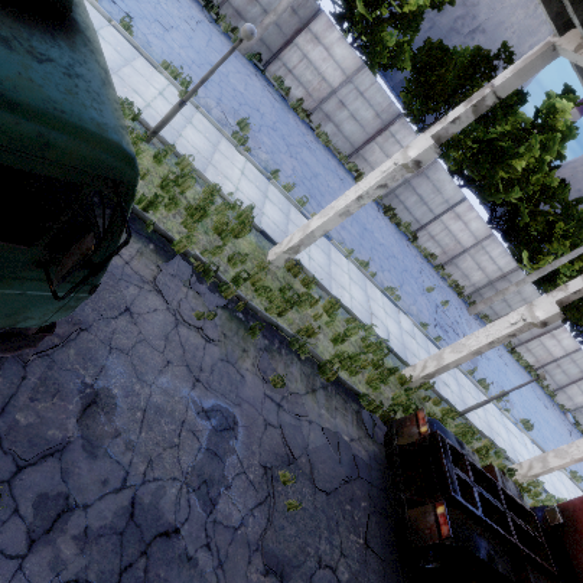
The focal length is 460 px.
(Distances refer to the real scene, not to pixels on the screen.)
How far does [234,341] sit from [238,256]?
99.6 inches

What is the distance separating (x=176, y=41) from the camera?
49.1ft

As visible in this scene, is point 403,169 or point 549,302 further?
point 549,302

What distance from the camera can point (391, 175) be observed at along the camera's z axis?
391 inches

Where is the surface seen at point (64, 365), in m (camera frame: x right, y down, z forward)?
(-2.92, 0.94, 6.12)

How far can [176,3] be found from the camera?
1684 centimetres

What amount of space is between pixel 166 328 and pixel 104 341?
4.02 ft

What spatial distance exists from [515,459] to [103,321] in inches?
713

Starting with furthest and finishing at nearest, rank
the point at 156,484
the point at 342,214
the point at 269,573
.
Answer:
1. the point at 342,214
2. the point at 269,573
3. the point at 156,484

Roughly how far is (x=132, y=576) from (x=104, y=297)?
369 cm

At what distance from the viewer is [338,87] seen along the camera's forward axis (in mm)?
21447

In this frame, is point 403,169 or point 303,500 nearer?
point 303,500

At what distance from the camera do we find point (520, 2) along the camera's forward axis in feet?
243

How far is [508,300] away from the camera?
28.9m

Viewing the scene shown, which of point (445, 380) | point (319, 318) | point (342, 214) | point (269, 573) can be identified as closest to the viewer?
point (269, 573)

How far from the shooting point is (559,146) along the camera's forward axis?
2576 centimetres

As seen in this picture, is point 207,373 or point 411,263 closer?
point 207,373

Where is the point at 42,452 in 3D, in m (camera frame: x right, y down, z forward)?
(-2.78, 1.79, 5.39)

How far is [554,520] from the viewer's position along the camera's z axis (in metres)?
12.5

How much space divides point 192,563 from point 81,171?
17.1ft

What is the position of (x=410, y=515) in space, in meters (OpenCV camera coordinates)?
(2.34, 4.34, 9.16)

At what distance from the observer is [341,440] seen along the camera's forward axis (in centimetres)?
996

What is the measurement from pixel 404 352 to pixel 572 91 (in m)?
20.5
